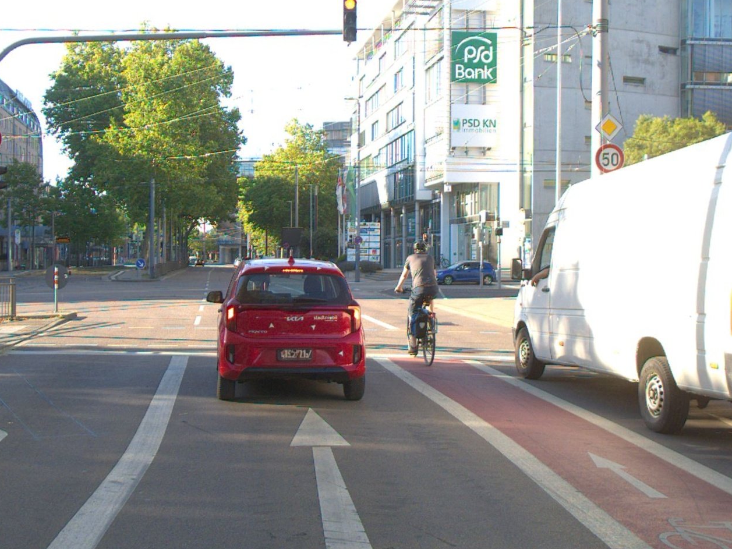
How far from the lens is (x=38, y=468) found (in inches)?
263

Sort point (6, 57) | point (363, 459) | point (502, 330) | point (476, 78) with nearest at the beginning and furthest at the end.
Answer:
point (363, 459)
point (6, 57)
point (502, 330)
point (476, 78)

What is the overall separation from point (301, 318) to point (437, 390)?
211cm

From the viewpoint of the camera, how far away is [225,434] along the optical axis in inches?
318

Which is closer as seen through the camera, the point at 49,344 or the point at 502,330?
the point at 49,344

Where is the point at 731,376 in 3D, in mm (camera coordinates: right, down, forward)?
(2946, 787, 7734)

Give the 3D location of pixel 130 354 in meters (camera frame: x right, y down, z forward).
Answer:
(-3.64, 1.17, 14.43)

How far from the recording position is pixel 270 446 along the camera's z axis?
755cm

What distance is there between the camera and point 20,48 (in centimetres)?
1743

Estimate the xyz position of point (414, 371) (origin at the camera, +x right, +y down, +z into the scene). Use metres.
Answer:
(0.67, 1.26, 12.93)

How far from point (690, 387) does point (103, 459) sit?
16.9 feet

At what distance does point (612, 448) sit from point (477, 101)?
217ft

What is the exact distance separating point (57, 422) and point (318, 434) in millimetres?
2376

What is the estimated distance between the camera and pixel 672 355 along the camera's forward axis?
8.83 meters

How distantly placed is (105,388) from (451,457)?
5.05 m

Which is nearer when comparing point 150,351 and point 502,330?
point 150,351

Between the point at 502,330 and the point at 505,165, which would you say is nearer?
the point at 502,330

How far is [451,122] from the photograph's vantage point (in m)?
71.6

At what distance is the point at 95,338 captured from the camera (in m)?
16.8

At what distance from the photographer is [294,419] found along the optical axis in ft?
29.2

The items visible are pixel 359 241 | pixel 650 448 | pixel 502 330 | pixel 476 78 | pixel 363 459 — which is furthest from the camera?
pixel 476 78

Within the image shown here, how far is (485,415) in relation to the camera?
9.33 metres

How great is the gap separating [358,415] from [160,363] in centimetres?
493
